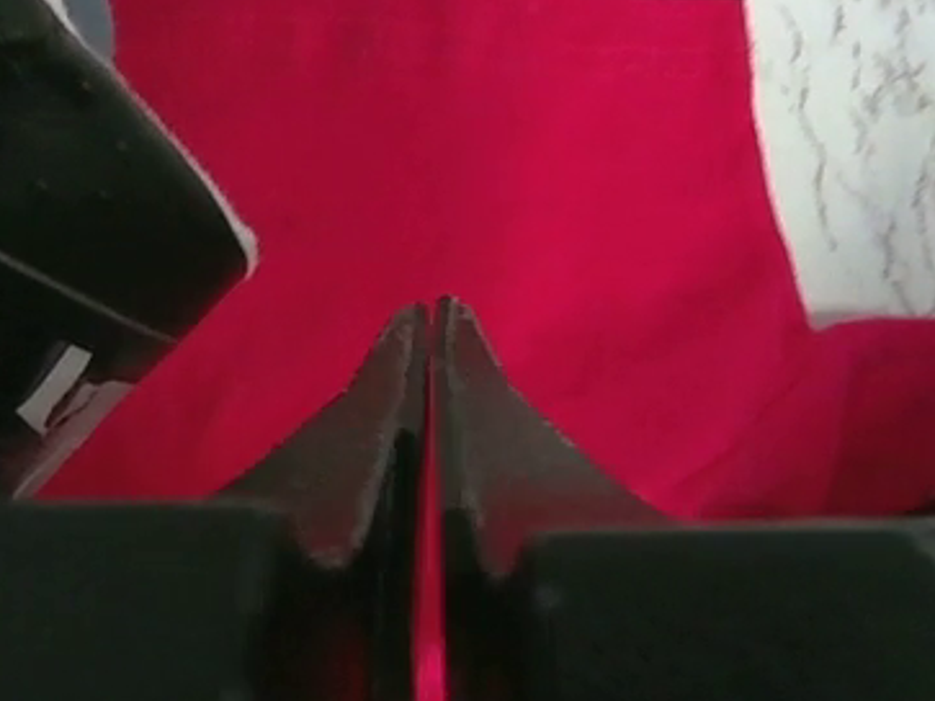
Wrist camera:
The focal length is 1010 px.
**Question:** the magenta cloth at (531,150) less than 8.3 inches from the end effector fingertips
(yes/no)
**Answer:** Yes

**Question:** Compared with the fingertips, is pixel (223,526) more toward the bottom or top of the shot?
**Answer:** Bottom

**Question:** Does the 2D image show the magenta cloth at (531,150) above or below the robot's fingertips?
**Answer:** Above

